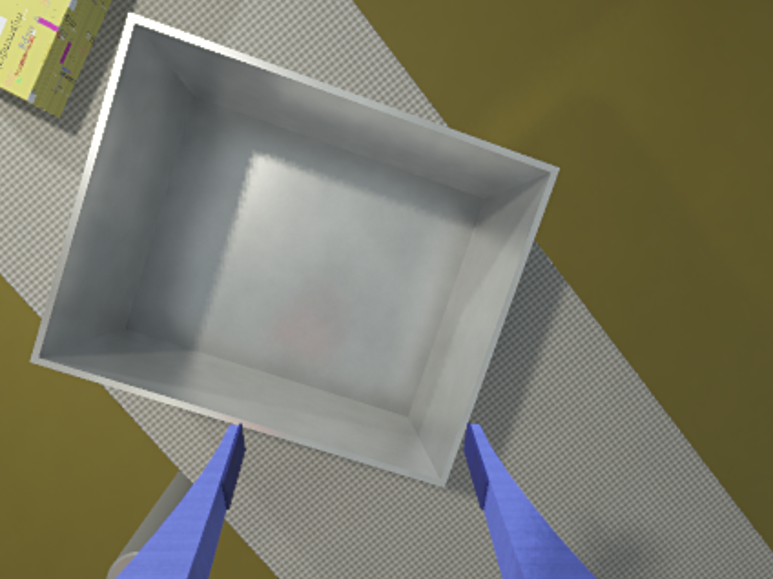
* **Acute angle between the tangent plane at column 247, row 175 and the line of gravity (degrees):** 90
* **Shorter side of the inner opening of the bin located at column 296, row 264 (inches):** 12.3
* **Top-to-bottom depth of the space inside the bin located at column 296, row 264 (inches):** 7.3
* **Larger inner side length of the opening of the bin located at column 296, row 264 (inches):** 15.6
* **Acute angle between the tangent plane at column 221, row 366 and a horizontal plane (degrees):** 88
